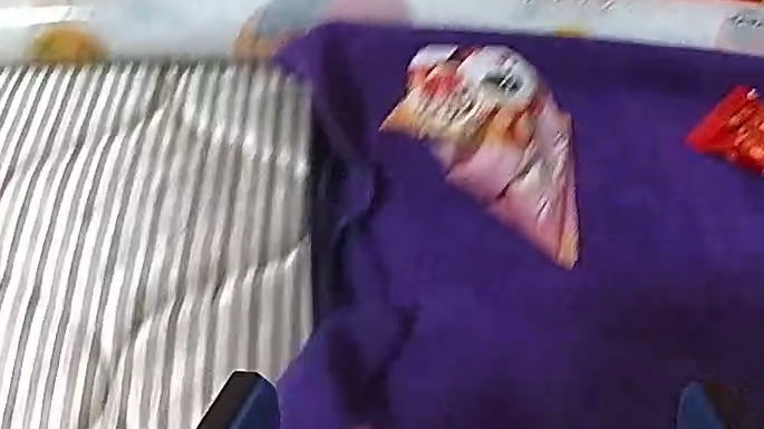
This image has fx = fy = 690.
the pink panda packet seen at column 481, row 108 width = 54 mm
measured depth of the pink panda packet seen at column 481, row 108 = 250 mm
